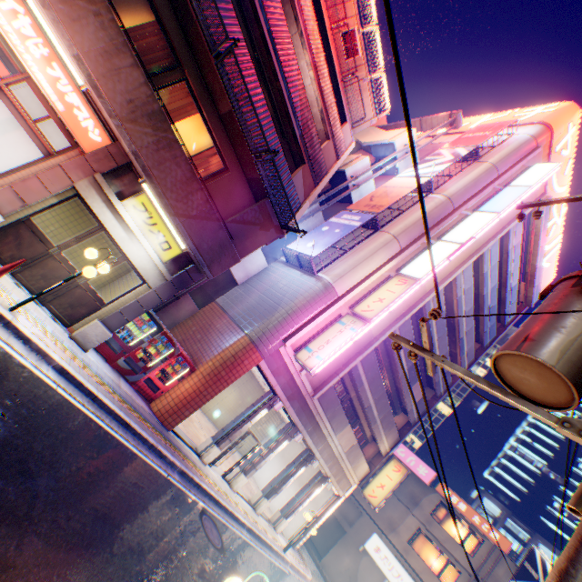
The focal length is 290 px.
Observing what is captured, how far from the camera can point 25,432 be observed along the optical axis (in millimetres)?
5059

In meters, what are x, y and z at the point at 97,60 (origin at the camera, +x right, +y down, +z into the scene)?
(-4.27, -5.10, 6.43)

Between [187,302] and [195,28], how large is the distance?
1106cm

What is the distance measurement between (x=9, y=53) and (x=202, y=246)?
6071mm

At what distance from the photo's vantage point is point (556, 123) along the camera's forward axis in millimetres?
19953

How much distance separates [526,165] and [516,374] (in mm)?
22881

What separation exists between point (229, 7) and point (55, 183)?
6808 millimetres

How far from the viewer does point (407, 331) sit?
17.7 m

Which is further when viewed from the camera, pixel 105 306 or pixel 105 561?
pixel 105 306

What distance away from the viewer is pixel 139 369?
1057 cm

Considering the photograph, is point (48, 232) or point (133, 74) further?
point (48, 232)

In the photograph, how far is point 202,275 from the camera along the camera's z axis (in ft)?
33.1

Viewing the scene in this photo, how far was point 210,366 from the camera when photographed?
11.8 m

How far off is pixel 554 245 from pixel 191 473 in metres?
33.3

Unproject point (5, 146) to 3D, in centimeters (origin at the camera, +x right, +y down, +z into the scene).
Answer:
(-892, -450, 908)

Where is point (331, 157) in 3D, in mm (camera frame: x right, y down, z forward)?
(2049, -6746, 14734)

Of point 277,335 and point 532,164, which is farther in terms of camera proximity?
point 532,164

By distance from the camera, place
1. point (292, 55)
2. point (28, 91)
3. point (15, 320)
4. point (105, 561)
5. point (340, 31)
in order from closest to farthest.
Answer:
point (105, 561) < point (15, 320) < point (28, 91) < point (292, 55) < point (340, 31)

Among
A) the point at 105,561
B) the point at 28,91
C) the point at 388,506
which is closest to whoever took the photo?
the point at 105,561

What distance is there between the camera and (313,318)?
13.2 m

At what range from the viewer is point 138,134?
7215 mm

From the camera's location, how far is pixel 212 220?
8805 millimetres

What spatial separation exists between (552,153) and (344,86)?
636 inches
